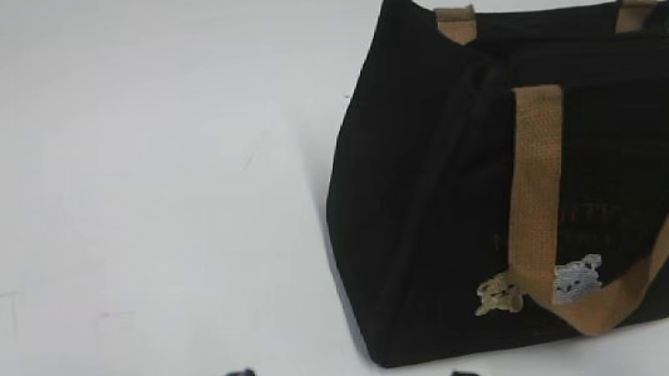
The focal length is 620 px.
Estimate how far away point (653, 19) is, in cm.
41.5
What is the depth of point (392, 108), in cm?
38.7
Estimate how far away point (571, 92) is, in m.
0.34
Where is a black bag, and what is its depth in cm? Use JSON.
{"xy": [441, 195], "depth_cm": 35.4}
